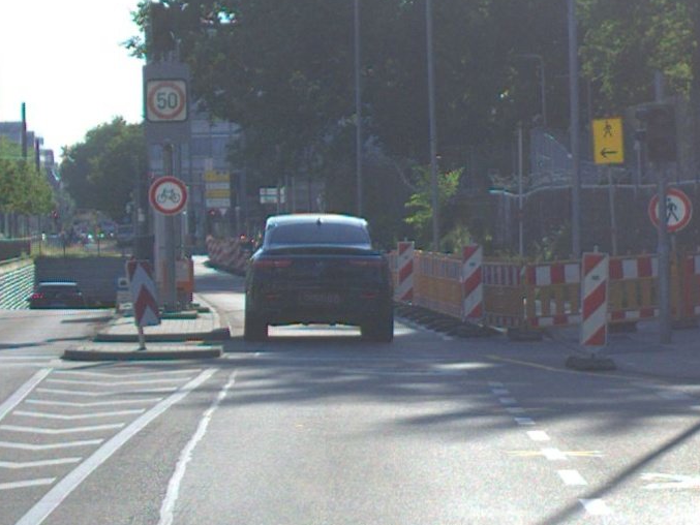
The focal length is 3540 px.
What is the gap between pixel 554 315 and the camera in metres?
48.8

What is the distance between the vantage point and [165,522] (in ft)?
60.5

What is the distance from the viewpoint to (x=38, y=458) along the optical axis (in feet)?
77.3

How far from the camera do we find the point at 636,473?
21.7 metres

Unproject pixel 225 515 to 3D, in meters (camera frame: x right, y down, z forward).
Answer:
(-0.66, 1.34, 18.94)

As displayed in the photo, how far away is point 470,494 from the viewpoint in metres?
20.2

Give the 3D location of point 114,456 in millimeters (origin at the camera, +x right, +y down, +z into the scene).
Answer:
(-1550, 1267, 23305)

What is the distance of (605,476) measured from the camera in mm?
21412

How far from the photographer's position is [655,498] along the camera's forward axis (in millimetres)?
19946

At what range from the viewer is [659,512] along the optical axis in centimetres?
1918

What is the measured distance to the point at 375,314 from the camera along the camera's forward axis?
47.1 metres
